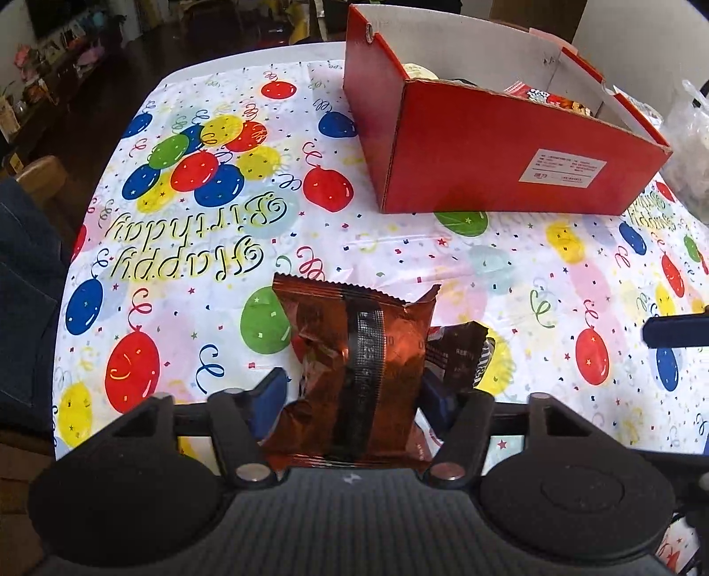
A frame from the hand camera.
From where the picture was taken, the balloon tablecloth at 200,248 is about 214 mm away.
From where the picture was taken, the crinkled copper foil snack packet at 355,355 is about 129 mm away.
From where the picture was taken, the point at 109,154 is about 1347 mm away.
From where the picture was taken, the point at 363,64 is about 225 mm away.
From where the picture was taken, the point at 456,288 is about 208 mm away.
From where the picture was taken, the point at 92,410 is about 154 mm away.
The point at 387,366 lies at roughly 129 mm from the camera.
